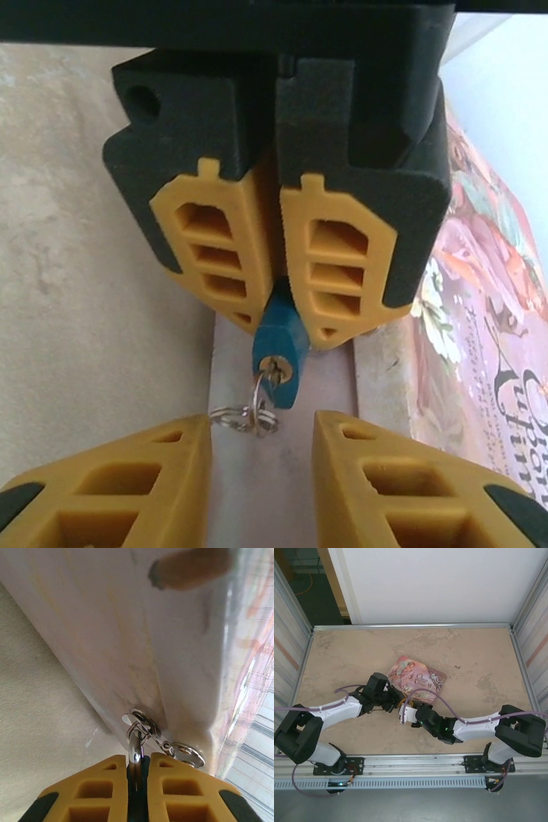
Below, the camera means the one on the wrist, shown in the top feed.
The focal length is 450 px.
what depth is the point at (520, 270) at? Roughly 24.5 centimeters
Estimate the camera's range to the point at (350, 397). Roughly 13.5 centimeters
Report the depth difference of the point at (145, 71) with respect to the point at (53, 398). Roughly -8.0 centimeters
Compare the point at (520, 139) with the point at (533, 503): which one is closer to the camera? The point at (533, 503)
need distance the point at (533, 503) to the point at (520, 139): Roughly 64.8 centimeters
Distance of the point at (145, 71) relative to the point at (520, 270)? Roughly 23.7 centimeters
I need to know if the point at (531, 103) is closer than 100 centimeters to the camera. Yes
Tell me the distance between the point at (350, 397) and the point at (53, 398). Roughly 9.6 centimeters
